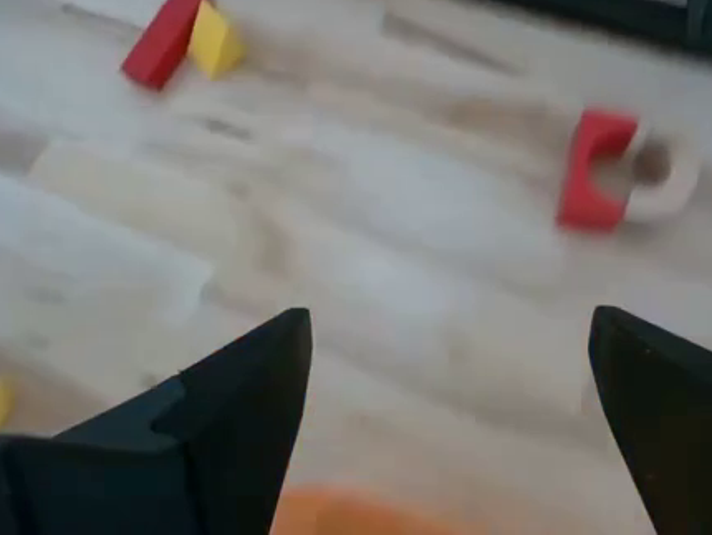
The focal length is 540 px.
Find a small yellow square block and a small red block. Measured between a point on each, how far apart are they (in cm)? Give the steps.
Small yellow square block: at (217, 48), depth ≈ 34.4 cm
Small red block: at (151, 63), depth ≈ 35.1 cm
Difference across the image ≈ 4.6 cm
Depth difference = 35.1 - 34.4 = 0.7 cm
Distance = sqrt(difference across the image^2 + depth difference^2) = sqrt(4.6^2 + 0.7^2) = 4.7 cm
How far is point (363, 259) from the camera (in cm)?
31.2
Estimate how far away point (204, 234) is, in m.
0.33
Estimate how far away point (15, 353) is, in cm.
30.9
